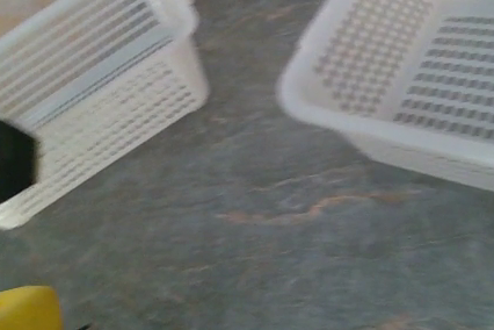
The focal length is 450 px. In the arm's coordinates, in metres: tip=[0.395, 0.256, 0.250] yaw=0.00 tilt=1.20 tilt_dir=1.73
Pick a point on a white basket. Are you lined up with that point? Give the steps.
White basket: at (479, 55)
Where the gripper would land if it went straight down: below the image
Offset right in the image ≈ 0.097 m
Offset up in the image ≈ 0.284 m
Image right, in the arm's axes = (cos(yaw), sin(yaw)) = (cos(0.00), sin(0.00)) = (1.000, 0.000)
Image up, in the arm's axes = (-sin(yaw), cos(yaw)) = (0.000, 1.000)
Move = offset right × image right + offset up × image up = 0.097 × (1.000, 0.000) + 0.284 × (0.000, 1.000) = (0.097, 0.284) m
Goal = tip + move = (0.395, 0.256) + (0.097, 0.284) = (0.492, 0.540) m
Distance to move = √(0.097² + 0.284²) = 0.300 m
Lined up (within 0.02 m)? 0.300 ≥ 0.02, so no
